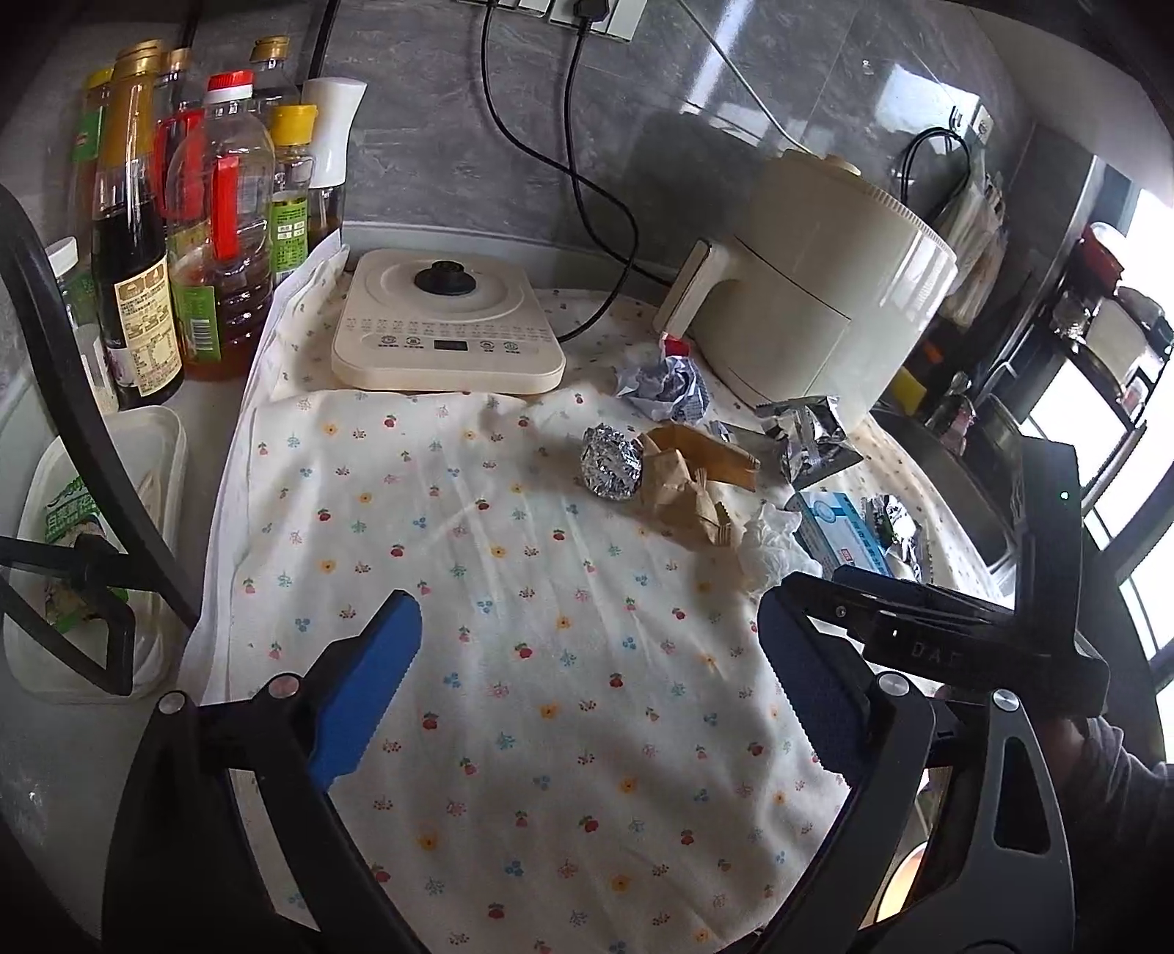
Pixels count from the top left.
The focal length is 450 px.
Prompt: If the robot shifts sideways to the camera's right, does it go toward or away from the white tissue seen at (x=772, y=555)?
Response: toward

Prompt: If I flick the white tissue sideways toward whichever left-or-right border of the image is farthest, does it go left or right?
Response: left

